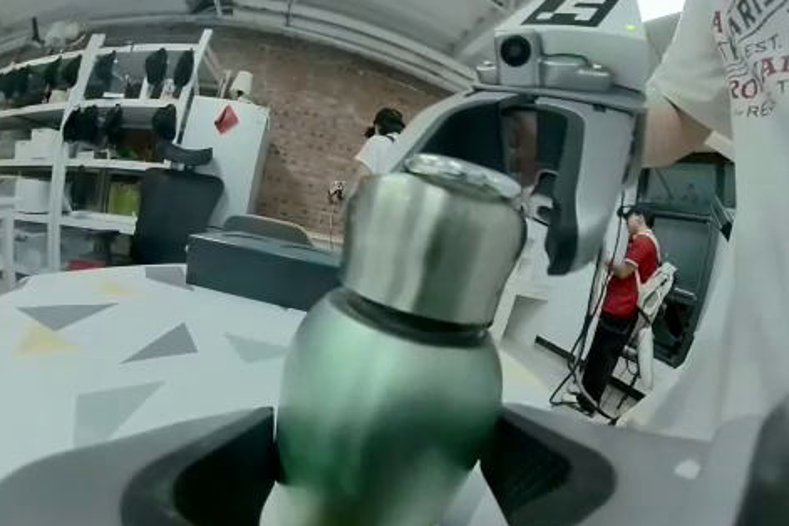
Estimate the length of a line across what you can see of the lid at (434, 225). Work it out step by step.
Actual span: about 4.6 cm
Endpoints: (415, 313), (450, 158)
Span in the image = sqrt((450 - 415)^2 + (313 - 158)^2) = 159 px
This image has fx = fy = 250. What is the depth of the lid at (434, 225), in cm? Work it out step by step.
Distance = focal length * actual span / span in the image = 250 * 4.6 / 159 = 7.2 cm
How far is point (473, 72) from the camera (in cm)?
190.4
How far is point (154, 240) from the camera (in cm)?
115.2
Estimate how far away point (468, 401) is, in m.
0.077
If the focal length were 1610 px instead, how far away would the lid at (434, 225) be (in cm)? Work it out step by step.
Distance = focal length * actual span / span in the image = 1610 * 4.6 / 159 = 46.6 cm
